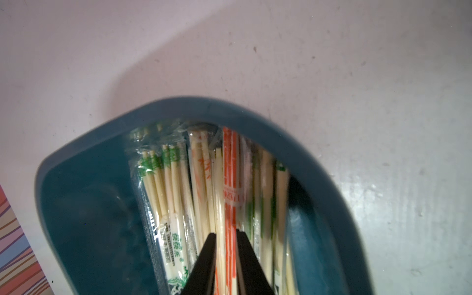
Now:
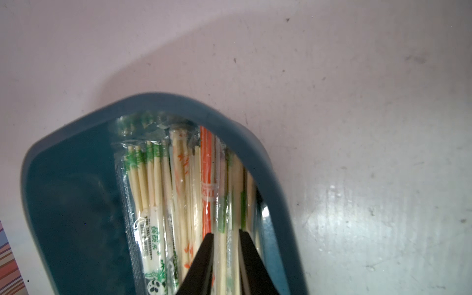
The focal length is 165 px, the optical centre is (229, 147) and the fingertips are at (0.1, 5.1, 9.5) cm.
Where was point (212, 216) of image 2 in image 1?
[238, 221]
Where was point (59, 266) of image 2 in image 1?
[81, 278]
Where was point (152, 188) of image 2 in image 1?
[170, 194]
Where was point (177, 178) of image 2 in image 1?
[198, 183]
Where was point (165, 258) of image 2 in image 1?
[188, 264]
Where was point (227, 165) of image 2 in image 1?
[253, 168]
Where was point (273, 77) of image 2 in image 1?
[301, 66]
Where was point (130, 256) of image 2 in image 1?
[152, 264]
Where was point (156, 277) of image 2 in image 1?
[179, 284]
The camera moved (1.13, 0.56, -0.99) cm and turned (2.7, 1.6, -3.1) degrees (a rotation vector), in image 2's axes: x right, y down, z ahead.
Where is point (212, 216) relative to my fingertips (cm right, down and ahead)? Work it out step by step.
Same point in image 1: (238, 221)
Lens distortion: small
Without the rotation = (238, 221) rotated by (-2.7, -1.6, 3.1) degrees = (229, 231)
Disparity in x = 229 - 212 = 17 px
Pixels from centre = 229 - 229 = 0 px
Depth = (focal length · move right - pixels from centre · move ahead) / disparity = (165 · 1.13 - 0 · (-0.99)) / 17 = (186.45 - 0) / 17 = 186.45 / 17 = 11.0 cm
Right of the camera ≈ -1.1 cm
Down from the camera ≈ 4.2 cm
Offset = (right, down, depth) - fingertips = (-1.1, 4.2, 11.0) - (0.1, 5.1, 9.5) = (-1.2, -0.9, 1.5) cm
If I closed now, would that point be between the fingertips? no
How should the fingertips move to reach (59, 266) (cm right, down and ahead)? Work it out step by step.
Same point in image 1: (81, 278)
Lens distortion: small
Without the rotation = (81, 278) rotated by (-2.7, -1.6, 3.1) degrees = (59, 286)
Disparity in y = 286 - 266 = 20 px
Pixels from centre = 286 - 147 = 139 px
Depth = (focal length · move down - pixels from centre · move ahead) / disparity = (165 · 0.56 - 139 · (-0.99)) / 20 = (92.4 - (-137.61)) / 20 = 230.01 / 20 = 11.5 cm
Right of the camera ≈ -11.9 cm
Down from the camera ≈ 7.8 cm
Offset = (right, down, depth) - fingertips = (-11.9, 7.8, 11.5) - (0.1, 5.1, 9.5) = (-12.0, 2.7, 2.0) cm
If I closed now, would that point be between the fingertips? no
